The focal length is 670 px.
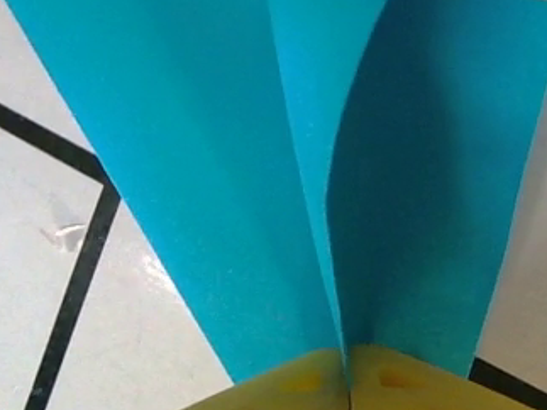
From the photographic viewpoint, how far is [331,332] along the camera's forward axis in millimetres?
101

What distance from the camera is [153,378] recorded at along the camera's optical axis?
11.4 cm

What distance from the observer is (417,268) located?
92mm

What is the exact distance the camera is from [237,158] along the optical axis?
0.10 meters

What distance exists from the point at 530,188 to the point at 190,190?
0.05 meters

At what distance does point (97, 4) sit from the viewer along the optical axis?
0.353 feet

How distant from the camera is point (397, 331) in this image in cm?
9.4

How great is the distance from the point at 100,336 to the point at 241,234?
32mm

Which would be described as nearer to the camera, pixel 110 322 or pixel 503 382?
pixel 503 382

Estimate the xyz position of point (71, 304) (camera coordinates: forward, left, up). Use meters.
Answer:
(0.119, 0.034, -0.017)

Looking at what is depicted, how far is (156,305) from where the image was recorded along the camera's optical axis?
113 millimetres

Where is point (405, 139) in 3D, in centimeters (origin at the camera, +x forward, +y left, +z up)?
(9.0, -1.8, 0.9)

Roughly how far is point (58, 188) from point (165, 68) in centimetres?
3.0

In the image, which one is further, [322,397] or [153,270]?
[153,270]

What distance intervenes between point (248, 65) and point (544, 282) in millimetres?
52

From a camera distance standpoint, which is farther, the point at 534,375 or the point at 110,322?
the point at 110,322

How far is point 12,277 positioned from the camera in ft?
0.41

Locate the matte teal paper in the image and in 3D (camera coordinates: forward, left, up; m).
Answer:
[302, 63], at (0.093, -0.004, 0.020)
